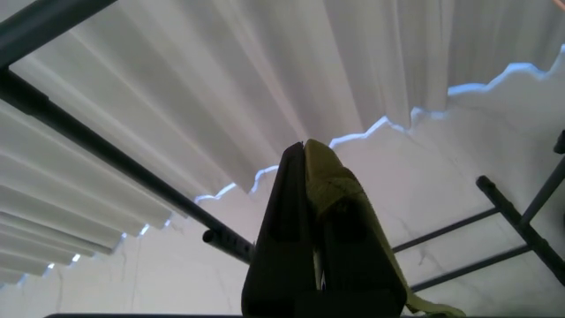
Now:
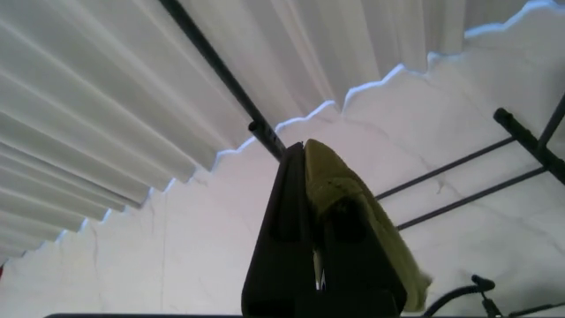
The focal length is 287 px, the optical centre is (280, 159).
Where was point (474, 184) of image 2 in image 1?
[457, 257]
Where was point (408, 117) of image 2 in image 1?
[391, 175]
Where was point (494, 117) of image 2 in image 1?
[477, 183]
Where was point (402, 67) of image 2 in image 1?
[385, 120]
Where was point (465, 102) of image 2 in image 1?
[449, 165]
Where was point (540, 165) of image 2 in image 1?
[524, 243]
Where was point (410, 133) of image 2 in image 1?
[392, 194]
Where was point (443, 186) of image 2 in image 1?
[425, 257]
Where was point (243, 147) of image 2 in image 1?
[222, 194]
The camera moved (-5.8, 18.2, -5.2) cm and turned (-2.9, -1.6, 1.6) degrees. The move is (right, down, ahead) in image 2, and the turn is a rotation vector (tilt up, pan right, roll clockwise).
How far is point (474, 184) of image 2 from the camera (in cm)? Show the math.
In image 1: (457, 257)
Lens distortion: small
With the camera's turn undone = (457, 257) rotated by (2.9, 1.6, -1.6) degrees = (468, 238)
Shift in y = 238 - 184 = 54 px
Pixels from centre = 238 - 159 = 79 px
Depth = (focal length * move down - pixels from centre * move ahead) / shift = (287 * 18.2 - 79 * (-5.2)) / 54 = (5223.4 - (-410.8)) / 54 = 5634.2 / 54 = 104.3 cm
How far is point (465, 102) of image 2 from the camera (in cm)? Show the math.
In image 1: (449, 165)
Lens distortion: small
With the camera's turn undone = (449, 165) rotated by (2.9, 1.6, -1.6) degrees = (460, 146)
Shift in y = 146 - 102 = 44 px
Pixels from centre = 146 - 159 = -13 px
Depth = (focal length * move down - pixels from centre * move ahead) / shift = (287 * 18.2 - (-13) * (-5.2)) / 44 = (5223.4 - 67.6) / 44 = 5155.8 / 44 = 117.2 cm
